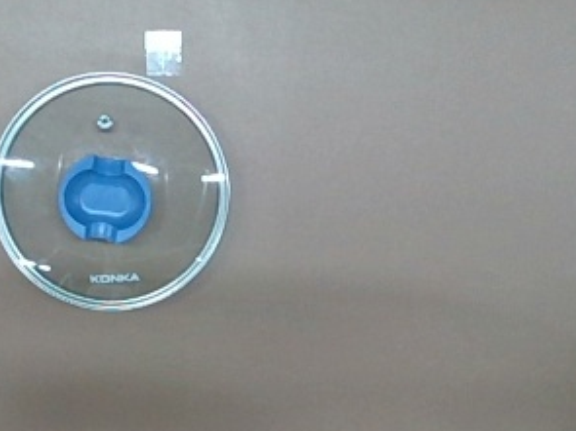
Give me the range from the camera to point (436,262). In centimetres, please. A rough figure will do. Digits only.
59
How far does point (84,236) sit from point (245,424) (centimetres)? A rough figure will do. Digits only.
20
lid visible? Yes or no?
yes
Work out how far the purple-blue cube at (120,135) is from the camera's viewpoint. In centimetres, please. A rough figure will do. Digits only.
no purple-blue cube in this image
